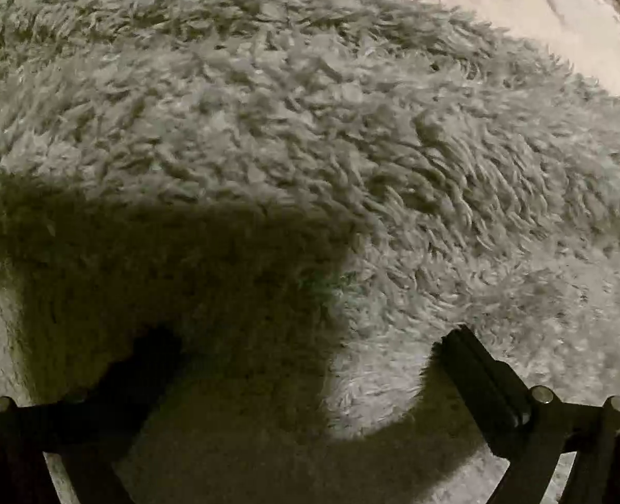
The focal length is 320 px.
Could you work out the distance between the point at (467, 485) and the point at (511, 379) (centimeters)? 8.4
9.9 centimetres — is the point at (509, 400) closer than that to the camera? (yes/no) Yes.
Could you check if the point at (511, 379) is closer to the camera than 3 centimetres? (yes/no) No.
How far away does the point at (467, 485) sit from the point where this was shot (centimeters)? 10.6
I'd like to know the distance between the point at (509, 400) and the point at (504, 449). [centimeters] 1.4
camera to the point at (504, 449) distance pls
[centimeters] 6.0
